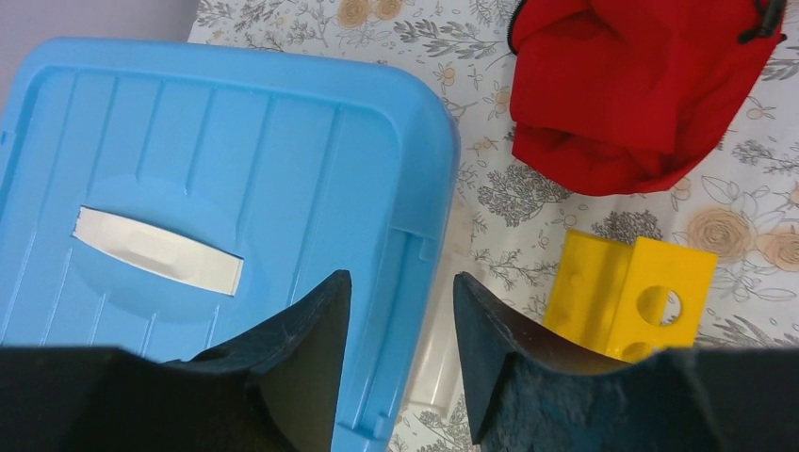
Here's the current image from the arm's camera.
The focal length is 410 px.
Query: Sliding the blue lid straight sideways out of the frame, which way is the longer trip, right or left? Answer in JSON.
Result: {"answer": "right"}
Query: Turning the photo 90 degrees so its right edge becomes the bottom, would the blue lid be below or above the gripper? Answer in JSON.
Result: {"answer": "above"}
Query: If the robot grabbed at the view's centre and missed the red cloth @ <636, 70>, on which side of the red cloth @ <636, 70> did that attempt land, left or right? Answer in JSON.
Result: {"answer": "left"}
